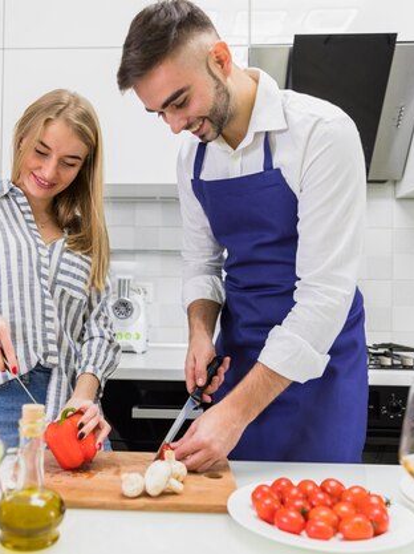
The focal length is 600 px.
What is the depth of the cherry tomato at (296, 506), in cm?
68.7
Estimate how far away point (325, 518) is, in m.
0.661
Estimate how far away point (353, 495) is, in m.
0.707
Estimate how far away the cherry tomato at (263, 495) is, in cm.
71.6
